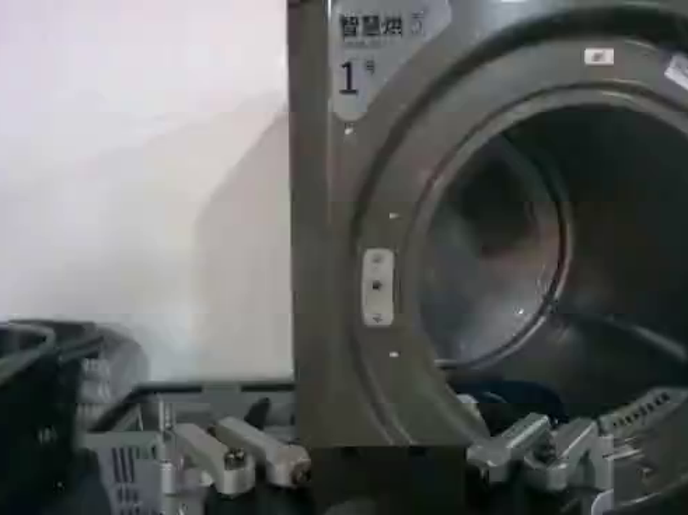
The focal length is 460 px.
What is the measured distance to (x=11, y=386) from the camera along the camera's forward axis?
64mm

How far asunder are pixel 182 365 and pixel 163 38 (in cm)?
5.9

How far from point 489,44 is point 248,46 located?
5.7 cm

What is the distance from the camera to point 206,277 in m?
0.084

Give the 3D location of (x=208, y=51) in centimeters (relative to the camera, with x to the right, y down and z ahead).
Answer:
(-2.4, -3.6, 8.1)

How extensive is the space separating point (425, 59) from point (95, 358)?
0.070 m

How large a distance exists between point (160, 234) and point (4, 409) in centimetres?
3.5

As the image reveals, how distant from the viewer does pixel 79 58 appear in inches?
3.18

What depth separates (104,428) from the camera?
6.8 cm

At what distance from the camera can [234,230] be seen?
0.275 ft

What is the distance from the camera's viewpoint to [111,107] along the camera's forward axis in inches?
3.20

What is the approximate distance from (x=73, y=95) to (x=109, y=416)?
0.181ft

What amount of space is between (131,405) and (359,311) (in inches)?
2.22

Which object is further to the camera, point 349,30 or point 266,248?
point 266,248

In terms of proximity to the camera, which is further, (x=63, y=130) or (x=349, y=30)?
(x=63, y=130)

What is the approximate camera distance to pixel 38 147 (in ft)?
0.267

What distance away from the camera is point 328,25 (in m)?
0.036

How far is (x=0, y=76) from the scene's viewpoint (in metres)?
0.081

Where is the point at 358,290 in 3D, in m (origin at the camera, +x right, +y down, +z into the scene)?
(0.001, 0.003, 0.038)

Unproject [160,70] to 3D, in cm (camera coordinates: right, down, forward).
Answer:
(-3.2, -3.3, 8.1)
